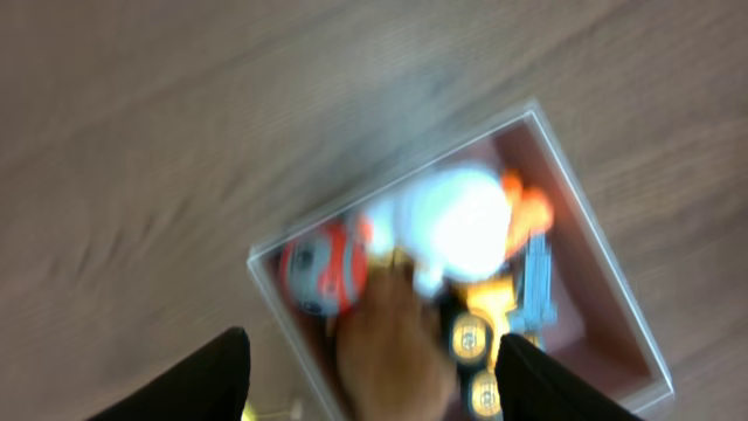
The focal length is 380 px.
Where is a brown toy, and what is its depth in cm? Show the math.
Location: (395, 367)
Endpoints: (337, 345), (438, 345)
Size in the image = 438 - 337 = 101 px
True size ≈ 6.8 cm
Depth = focal length * true size / size in the image = 380 * 6.8 / 101 = 25.6 cm
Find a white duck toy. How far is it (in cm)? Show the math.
Location: (442, 216)
Endpoints: (374, 254), (511, 207)
Size in the image = sqrt((511 - 374)^2 + (254 - 207)^2) = 145 px
True size ≈ 9.7 cm
Depth = focal length * true size / size in the image = 380 * 9.7 / 145 = 25.4 cm
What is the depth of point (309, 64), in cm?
30.8
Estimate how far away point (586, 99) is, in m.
0.306
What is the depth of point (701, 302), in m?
0.314
